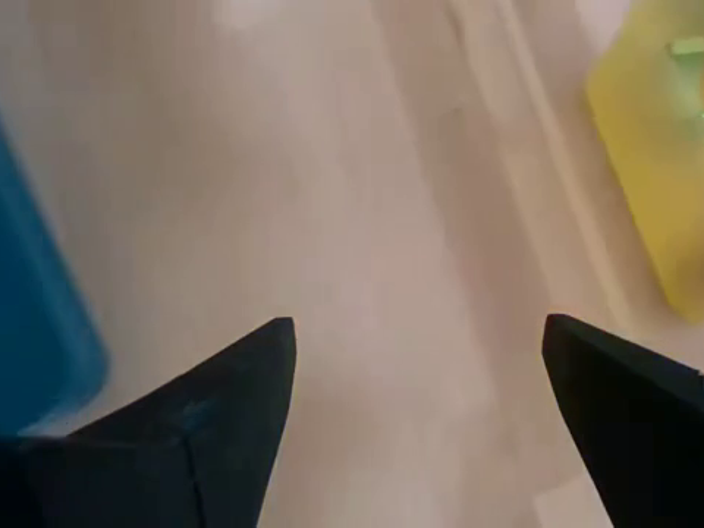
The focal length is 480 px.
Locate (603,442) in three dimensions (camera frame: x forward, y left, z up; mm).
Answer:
(78, -43, -30)

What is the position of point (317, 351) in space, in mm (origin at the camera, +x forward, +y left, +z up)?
(235, 17, -43)

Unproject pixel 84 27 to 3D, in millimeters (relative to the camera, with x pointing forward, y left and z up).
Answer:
(258, 144, 128)

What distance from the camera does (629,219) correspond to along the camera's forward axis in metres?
0.279

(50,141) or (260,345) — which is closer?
(260,345)

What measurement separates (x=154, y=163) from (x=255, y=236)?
0.212 feet

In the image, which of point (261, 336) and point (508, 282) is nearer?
point (261, 336)

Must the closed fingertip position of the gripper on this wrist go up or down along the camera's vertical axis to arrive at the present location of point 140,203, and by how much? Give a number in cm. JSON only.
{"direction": "up", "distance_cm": 4.9}

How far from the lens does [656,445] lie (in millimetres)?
65

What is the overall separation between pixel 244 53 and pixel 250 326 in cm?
15.4

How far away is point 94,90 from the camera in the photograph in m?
0.250

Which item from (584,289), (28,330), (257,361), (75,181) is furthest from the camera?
(584,289)

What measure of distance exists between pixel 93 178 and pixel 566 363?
0.236 meters

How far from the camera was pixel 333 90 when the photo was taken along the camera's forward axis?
0.271 metres

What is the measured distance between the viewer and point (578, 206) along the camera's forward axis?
0.276 meters

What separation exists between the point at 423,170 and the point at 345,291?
0.083 m

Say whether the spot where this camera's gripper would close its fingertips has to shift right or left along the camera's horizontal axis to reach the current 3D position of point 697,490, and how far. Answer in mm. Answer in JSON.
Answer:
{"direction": "right", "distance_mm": 30}

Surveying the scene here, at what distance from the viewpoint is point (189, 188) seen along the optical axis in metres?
0.245

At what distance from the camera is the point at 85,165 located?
24.1 cm

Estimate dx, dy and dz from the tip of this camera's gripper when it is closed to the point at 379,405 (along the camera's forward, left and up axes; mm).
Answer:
(124, 1, -51)

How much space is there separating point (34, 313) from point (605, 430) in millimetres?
233

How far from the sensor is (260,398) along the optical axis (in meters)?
0.087

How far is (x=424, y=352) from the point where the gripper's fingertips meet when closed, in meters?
0.138

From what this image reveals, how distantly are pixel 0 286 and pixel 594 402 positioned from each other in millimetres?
244

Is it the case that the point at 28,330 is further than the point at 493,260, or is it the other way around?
the point at 493,260

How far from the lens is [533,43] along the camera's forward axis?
0.986 feet

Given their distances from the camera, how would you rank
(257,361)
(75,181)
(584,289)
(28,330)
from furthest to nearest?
(584,289)
(75,181)
(28,330)
(257,361)
